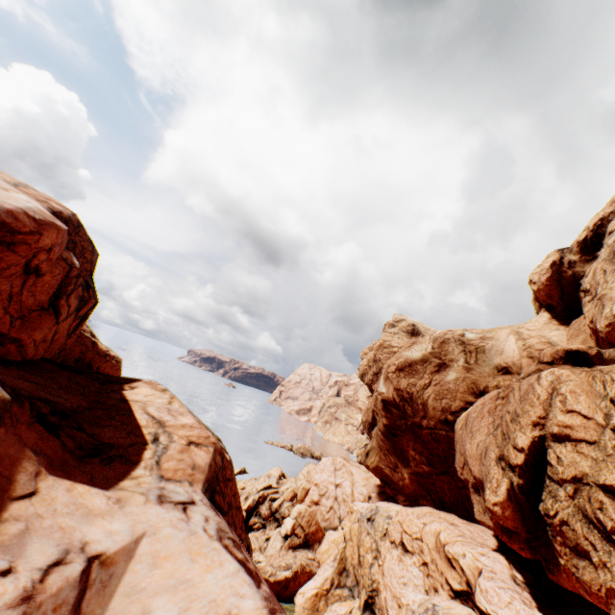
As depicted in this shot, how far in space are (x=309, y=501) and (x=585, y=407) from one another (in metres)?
33.4

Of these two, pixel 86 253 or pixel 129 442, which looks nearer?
pixel 129 442

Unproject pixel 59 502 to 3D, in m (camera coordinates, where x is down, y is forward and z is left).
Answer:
(4.63, 7.32, 5.91)

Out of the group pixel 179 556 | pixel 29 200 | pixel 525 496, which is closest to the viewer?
pixel 179 556

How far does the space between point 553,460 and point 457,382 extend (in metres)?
11.0

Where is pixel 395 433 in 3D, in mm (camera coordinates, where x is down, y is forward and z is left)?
(11012, 26797, -7662)

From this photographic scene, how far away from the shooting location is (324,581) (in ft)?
87.8

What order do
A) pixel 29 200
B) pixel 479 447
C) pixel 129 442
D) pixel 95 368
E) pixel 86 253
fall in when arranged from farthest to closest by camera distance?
pixel 95 368 → pixel 86 253 → pixel 479 447 → pixel 29 200 → pixel 129 442

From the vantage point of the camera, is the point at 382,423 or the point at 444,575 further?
the point at 382,423

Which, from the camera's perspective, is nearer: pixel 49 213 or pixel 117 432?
pixel 117 432

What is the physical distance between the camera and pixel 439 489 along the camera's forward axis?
82.1 ft

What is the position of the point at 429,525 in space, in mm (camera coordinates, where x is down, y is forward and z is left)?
(14776, 20875, -8252)

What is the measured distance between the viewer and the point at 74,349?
67.3 ft

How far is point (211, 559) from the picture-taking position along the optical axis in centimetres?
817

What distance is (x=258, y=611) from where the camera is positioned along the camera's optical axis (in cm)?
749

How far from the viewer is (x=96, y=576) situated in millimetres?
6438

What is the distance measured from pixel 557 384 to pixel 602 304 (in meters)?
6.05

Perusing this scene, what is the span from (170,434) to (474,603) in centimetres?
1805

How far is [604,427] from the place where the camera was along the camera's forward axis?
1079cm

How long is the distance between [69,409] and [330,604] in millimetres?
28178

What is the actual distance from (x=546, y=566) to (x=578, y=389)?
8000 millimetres

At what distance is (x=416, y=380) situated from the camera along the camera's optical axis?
25484mm

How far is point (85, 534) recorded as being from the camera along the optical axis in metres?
6.93
